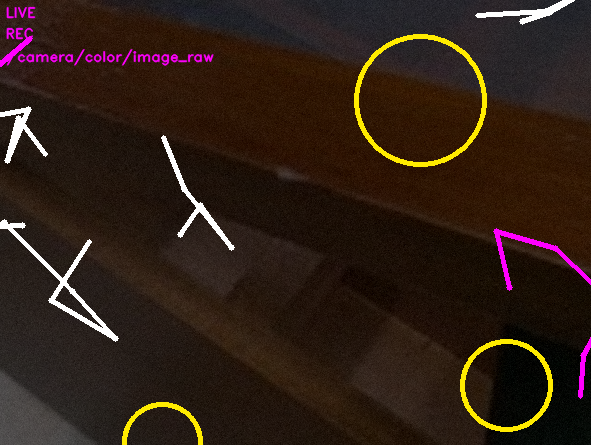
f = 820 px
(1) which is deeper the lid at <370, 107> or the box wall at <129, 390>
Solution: the box wall
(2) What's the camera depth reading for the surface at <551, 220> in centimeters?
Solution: 8.4 centimeters
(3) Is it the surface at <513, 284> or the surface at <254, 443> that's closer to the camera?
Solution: the surface at <513, 284>
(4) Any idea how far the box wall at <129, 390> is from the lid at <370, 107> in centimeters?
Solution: 6.4 centimeters
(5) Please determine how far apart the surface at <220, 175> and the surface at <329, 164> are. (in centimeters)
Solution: 1.1 centimeters
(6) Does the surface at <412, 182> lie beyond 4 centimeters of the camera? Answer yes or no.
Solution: yes
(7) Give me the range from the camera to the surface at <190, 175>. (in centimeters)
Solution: 9.1 centimeters
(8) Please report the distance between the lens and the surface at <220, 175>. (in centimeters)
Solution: 8.9 centimeters
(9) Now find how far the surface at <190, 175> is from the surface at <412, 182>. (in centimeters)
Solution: 2.3 centimeters
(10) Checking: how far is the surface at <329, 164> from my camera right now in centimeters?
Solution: 8.8 centimeters
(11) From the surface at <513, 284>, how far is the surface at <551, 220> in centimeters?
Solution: 0.8 centimeters
